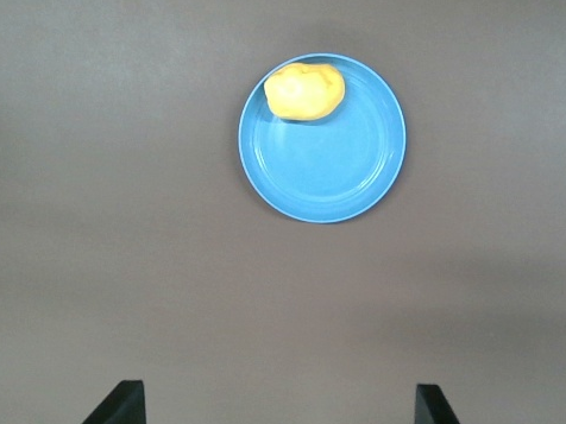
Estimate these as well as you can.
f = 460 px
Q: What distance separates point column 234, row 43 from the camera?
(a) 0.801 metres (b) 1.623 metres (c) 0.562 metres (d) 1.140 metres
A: c
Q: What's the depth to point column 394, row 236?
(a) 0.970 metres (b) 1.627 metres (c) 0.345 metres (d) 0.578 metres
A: d
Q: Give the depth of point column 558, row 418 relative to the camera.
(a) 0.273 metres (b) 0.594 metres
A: b
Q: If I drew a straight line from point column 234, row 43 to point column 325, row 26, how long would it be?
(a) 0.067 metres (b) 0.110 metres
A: b
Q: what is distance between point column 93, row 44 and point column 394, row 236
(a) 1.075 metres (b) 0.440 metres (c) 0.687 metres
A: b
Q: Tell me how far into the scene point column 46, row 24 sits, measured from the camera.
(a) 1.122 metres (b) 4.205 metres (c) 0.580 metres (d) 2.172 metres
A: c
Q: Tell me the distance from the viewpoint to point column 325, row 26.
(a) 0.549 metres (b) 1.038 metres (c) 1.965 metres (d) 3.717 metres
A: a
